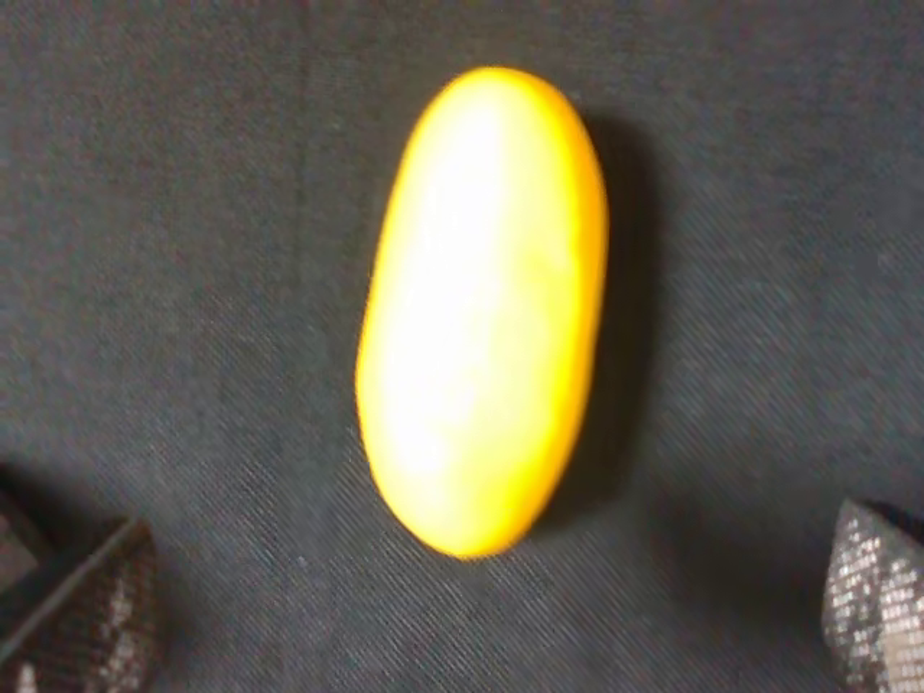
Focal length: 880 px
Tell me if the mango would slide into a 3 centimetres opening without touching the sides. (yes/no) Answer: No
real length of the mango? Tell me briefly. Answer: I'd guess 11.5 centimetres.
